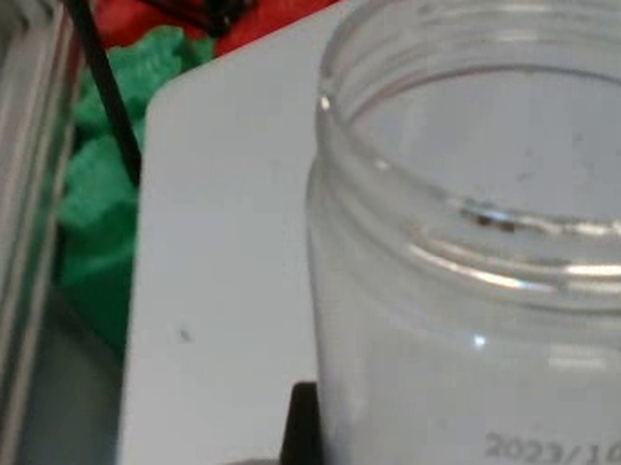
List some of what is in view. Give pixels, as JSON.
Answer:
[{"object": "jar", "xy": [556, 297]}]

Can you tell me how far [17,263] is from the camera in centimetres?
84.1

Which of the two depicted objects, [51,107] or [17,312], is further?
[51,107]

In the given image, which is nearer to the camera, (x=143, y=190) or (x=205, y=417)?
(x=205, y=417)

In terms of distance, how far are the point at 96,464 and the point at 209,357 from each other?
42.7 cm

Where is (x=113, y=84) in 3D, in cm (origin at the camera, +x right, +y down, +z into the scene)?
(-15.5, -11.7, 85.6)

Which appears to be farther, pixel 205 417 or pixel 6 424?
pixel 6 424

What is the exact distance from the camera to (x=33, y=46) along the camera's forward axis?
1094 millimetres

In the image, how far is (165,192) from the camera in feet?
2.503

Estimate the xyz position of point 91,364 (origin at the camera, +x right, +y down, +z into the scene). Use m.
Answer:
(-0.213, 0.129, 1.061)

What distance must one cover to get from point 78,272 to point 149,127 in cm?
15.3

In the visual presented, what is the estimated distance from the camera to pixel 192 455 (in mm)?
572

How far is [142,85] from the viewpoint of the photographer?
3.345 feet

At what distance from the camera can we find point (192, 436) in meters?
0.581

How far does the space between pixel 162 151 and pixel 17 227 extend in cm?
15.2

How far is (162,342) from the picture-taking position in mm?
648

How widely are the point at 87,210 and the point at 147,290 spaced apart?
23.3cm

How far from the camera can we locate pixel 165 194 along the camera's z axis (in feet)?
2.496
